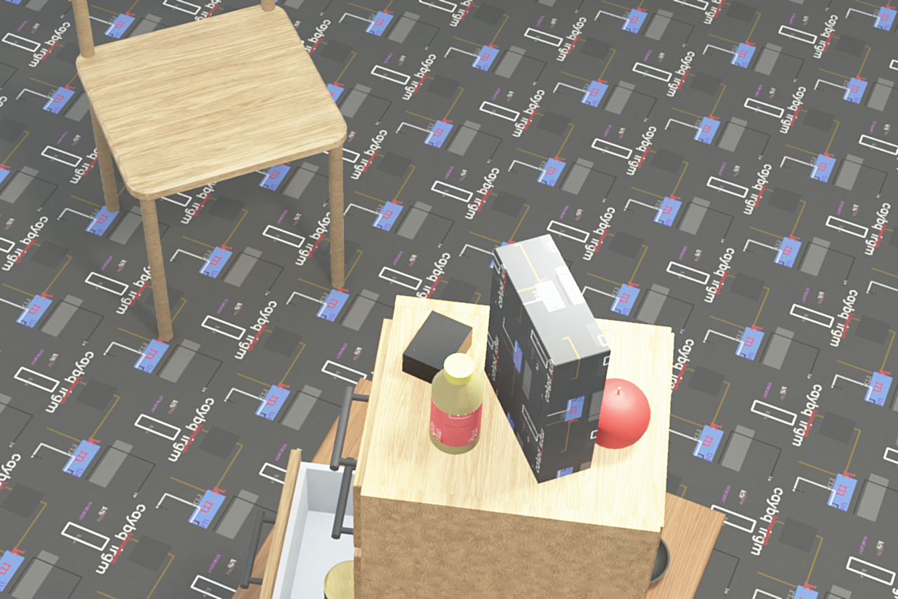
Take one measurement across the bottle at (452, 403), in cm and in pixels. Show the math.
Physical size ≈ 5.2 cm
Edges: (431, 402), (482, 405)
Apparent size = √((482 - 431)² + (405 - 402)²) = 51 px
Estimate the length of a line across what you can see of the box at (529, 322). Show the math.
Physical size ≈ 24.0 cm
Edges: (494, 248), (592, 454)
Apparent size = √((592 - 494)² + (454 - 248)²) = 228 px
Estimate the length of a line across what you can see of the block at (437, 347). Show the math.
Physical size ≈ 7.6 cm
Edges: (418, 377), (456, 320)
Apparent size = √((456 - 418)² + (377 - 320)²) = 69 px
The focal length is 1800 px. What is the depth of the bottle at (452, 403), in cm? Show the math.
Depth = focal length × physical size / apparent size = 1800 × 5.2 / 51 = 183.5 cm
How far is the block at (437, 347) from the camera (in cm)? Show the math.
Depth = focal length × physical size / apparent size = 1800 × 7.6 / 69 = 198.3 cm
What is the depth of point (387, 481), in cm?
185.4
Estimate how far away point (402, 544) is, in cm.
190.7
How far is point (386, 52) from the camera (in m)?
4.277
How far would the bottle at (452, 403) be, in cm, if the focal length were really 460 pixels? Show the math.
Depth = focal length × physical size / apparent size = 460 × 5.2 / 51 = 46.9 cm
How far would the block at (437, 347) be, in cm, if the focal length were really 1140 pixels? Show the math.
Depth = focal length × physical size / apparent size = 1140 × 7.6 / 69 = 125.6 cm
